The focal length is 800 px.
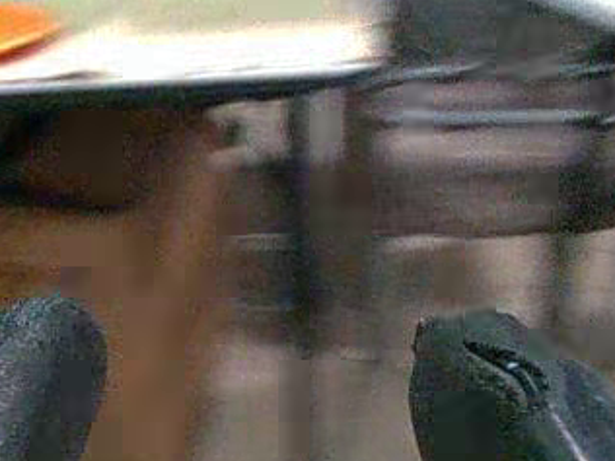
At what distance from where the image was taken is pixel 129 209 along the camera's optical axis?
2.675ft

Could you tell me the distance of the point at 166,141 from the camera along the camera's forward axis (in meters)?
0.92

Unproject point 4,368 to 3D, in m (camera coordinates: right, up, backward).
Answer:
(-0.030, -0.014, -0.075)

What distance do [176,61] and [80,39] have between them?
0.422 feet

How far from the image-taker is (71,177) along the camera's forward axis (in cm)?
82.8

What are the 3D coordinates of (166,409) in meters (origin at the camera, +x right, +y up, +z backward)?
(-0.169, -0.215, -0.931)

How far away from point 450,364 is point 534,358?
10 millimetres

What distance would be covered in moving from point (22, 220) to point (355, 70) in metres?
0.41

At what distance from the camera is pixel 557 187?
109.3 centimetres

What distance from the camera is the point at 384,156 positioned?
1.12 m

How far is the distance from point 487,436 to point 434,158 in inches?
40.15

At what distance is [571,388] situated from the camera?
79 millimetres

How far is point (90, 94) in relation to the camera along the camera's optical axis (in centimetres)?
61.8

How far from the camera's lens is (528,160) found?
1079 millimetres

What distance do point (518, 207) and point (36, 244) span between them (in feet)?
2.09

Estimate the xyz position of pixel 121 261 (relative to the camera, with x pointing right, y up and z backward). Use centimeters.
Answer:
(-20.0, -3.4, -83.5)

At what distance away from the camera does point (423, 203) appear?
43.65 inches
